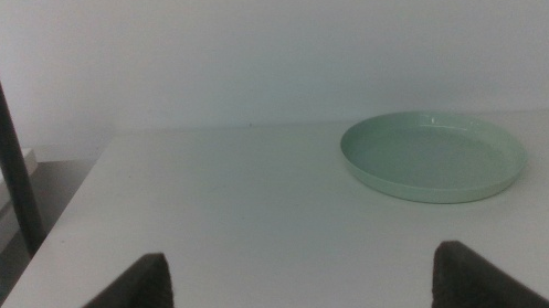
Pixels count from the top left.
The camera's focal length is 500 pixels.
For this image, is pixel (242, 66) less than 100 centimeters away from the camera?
yep
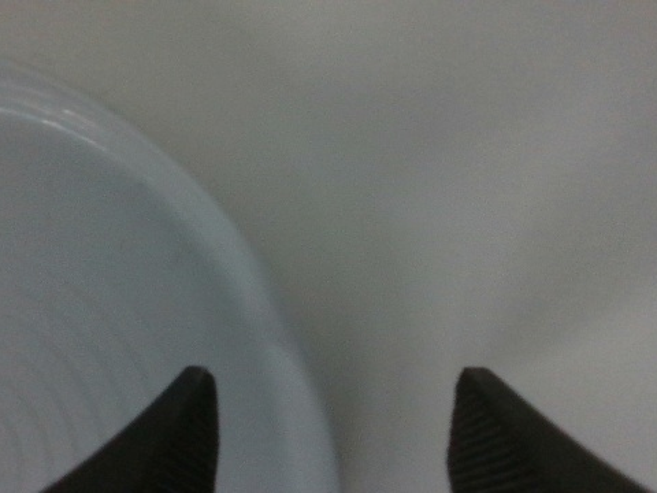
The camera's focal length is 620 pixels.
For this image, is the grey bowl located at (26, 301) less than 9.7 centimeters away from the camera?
nope
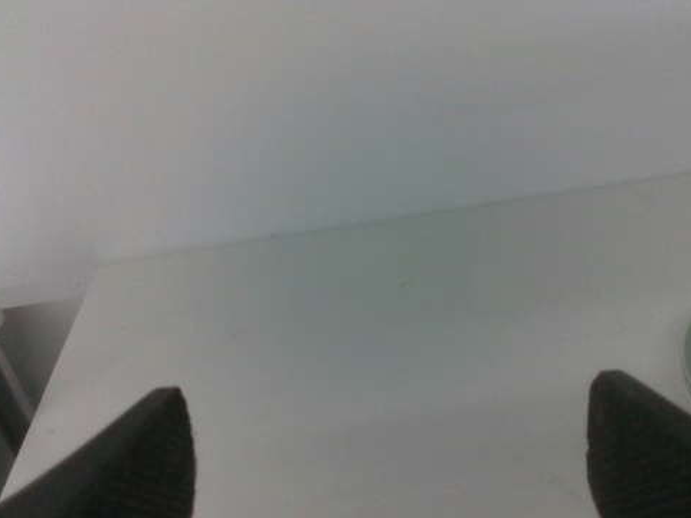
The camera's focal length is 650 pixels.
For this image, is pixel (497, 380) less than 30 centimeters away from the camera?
nope
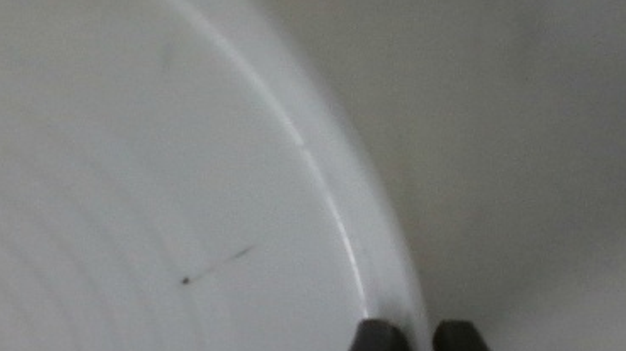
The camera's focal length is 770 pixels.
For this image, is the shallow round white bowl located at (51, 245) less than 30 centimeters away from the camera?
yep
